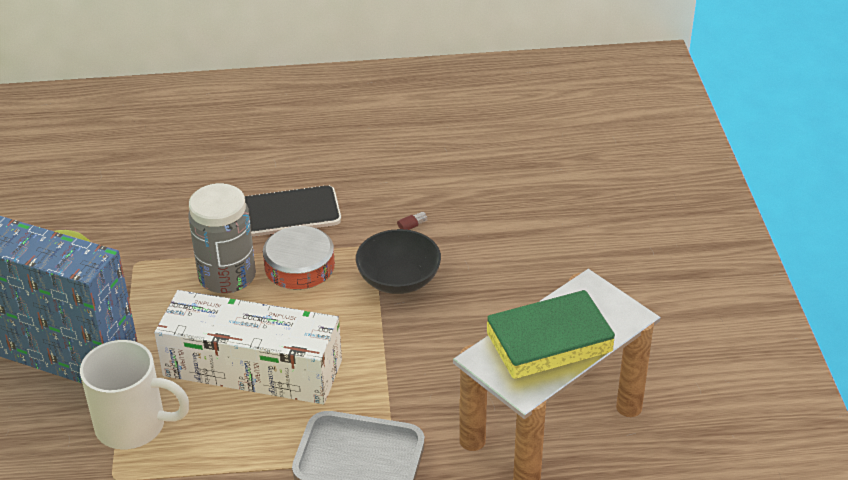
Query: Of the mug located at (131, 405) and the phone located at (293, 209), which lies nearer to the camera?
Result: The mug
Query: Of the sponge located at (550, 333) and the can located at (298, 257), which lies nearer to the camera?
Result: The sponge
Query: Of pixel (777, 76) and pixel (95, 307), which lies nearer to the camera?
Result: Pixel (95, 307)
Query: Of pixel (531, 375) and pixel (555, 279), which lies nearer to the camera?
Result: Pixel (531, 375)
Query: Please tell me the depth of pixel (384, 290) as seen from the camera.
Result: 1.62 meters
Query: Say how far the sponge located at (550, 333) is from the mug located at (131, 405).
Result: 0.44 meters
